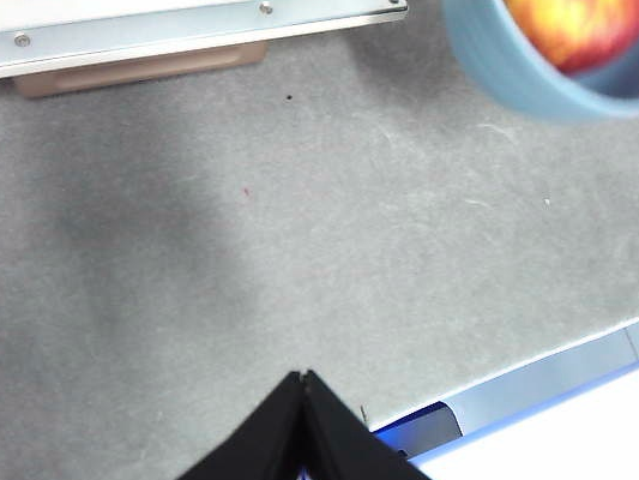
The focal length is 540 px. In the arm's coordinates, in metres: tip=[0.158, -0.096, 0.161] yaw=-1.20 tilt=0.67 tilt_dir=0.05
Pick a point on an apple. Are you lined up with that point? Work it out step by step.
Apple: at (582, 28)
Spot straight below the gripper: (228, 410)
Offset right in the picture ≈ 0.157 m
Offset up in the picture ≈ 0.181 m
Picture right, in the arm's axes = (cos(yaw), sin(yaw)) = (cos(-1.20), sin(-1.20)) = (0.362, -0.932)
Picture up, in the arm's axes = (-sin(yaw), cos(yaw)) = (0.932, 0.362)
Move = offset right × picture right + offset up × picture up = 0.157 × (0.362, -0.932) + 0.181 × (0.932, 0.362) = (0.226, -0.081) m
New position = tip + move = (0.158, -0.096) + (0.226, -0.081) = (0.384, -0.177) m
Length of the move = √(0.226² + (-0.081)²) = 0.240 m
Lined up (within 0.02 m)? 0.240 ≥ 0.02, so no
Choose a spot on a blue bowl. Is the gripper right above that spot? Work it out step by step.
Blue bowl: at (499, 58)
Spot straight below the gripper: (228, 410)
Offset right in the picture ≈ 0.109 m
Offset up in the picture ≈ 0.156 m
Picture right, in the arm's axes = (cos(yaw), sin(yaw)) = (cos(-1.20), sin(-1.20)) = (0.362, -0.932)
Picture up, in the arm's axes = (-sin(yaw), cos(yaw)) = (0.932, 0.362)
Move = offset right × picture right + offset up × picture up = 0.109 × (0.362, -0.932) + 0.156 × (0.932, 0.362) = (0.185, -0.045) m
New position = tip + move = (0.158, -0.096) + (0.185, -0.045) = (0.343, -0.141) m
Length of the move = √(0.185² + (-0.045)²) = 0.190 m
Lined up (within 0.02 m)? 0.190 ≥ 0.02, so no
